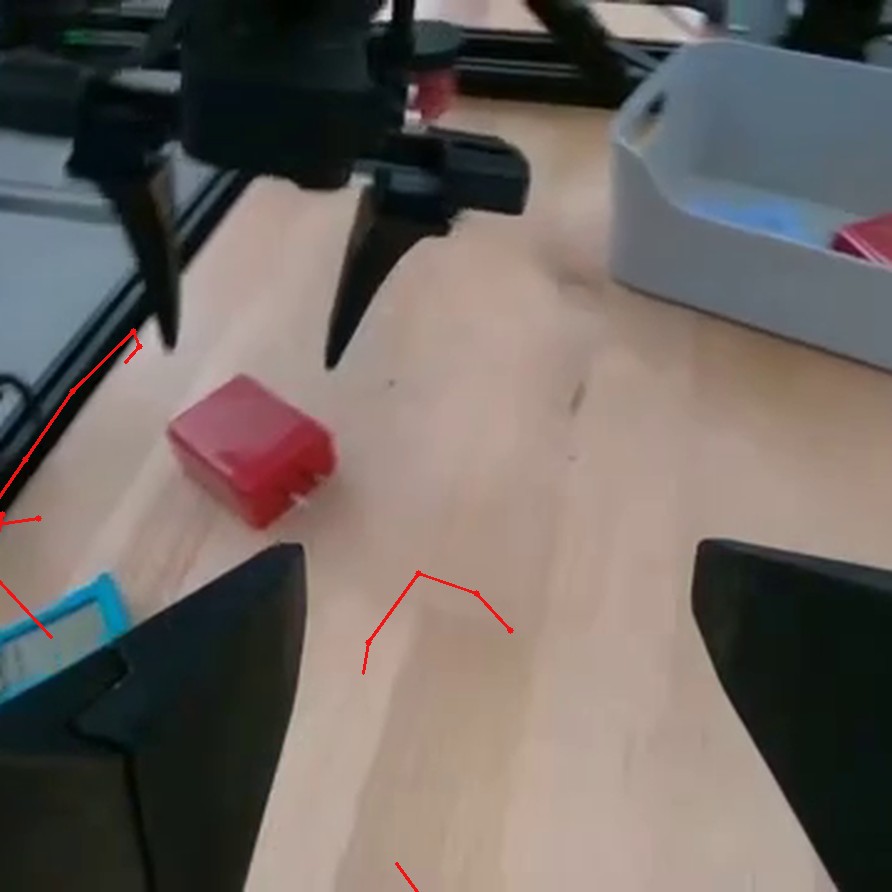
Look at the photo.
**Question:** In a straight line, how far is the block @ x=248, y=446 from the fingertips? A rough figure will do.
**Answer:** 240 mm

